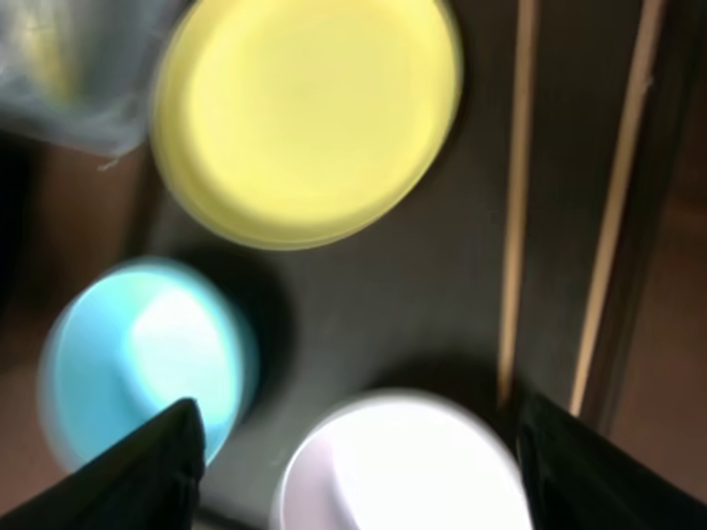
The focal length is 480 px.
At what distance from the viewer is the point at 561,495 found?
0.08 meters

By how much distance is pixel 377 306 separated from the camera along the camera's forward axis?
0.28m

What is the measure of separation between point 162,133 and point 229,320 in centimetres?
12.8

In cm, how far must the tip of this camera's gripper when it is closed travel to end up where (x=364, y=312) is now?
18.4

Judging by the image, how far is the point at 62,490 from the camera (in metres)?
0.06

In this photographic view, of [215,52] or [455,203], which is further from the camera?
[215,52]

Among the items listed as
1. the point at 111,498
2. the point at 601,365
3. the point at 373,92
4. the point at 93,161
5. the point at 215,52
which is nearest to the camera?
the point at 111,498

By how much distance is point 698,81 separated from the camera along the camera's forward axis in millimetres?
246

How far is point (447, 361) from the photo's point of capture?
0.27 meters

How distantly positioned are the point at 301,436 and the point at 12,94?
11.83 inches

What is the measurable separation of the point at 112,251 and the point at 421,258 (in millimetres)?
209

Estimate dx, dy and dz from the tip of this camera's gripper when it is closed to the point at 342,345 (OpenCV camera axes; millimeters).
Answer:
(-6, 13, 185)

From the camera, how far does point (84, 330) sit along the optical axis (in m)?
0.28

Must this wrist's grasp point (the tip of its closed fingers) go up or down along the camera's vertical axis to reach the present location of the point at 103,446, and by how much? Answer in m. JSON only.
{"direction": "down", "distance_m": 0.070}

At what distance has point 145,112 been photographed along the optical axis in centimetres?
32.3

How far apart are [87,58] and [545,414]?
32.1 centimetres

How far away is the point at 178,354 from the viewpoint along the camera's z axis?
0.989 ft

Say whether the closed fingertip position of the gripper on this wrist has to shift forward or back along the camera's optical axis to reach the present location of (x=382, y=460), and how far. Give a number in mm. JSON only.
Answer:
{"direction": "forward", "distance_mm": 168}

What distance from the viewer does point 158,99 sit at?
1.006 ft

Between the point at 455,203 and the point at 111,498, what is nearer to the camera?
the point at 111,498

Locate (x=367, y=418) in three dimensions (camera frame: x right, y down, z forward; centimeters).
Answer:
(0.7, 7.6, 23.5)

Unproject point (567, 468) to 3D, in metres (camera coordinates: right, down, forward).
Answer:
(0.033, 0.032, 0.074)

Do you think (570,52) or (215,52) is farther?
(215,52)

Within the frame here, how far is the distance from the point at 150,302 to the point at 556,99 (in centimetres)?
26.5

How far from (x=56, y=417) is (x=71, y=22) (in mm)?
232

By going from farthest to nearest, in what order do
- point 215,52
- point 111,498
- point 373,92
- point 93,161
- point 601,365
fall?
point 93,161 → point 215,52 → point 373,92 → point 601,365 → point 111,498

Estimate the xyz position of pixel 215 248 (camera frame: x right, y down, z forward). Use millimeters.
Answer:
(-88, -11, 305)
